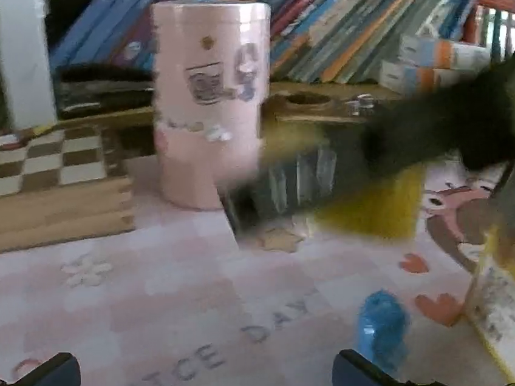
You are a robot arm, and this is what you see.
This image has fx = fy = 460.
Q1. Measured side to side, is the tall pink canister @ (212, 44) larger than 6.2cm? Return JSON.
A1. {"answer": true}

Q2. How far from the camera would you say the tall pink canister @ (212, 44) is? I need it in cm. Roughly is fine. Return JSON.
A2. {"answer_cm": 29}

